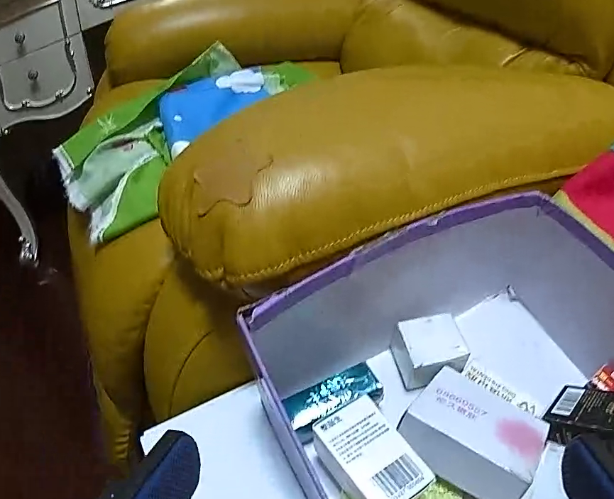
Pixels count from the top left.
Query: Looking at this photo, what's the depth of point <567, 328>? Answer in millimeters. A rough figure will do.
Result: 296 millimetres
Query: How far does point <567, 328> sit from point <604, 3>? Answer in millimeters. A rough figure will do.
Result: 420 millimetres
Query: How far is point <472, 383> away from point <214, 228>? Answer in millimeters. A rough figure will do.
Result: 192 millimetres
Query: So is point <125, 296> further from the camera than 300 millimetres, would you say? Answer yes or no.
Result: yes
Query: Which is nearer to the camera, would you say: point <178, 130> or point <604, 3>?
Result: point <604, 3>
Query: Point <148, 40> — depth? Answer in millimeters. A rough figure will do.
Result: 726 millimetres
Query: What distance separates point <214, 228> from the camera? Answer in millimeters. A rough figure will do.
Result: 251 millimetres
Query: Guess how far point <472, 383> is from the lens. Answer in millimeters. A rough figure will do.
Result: 264 millimetres
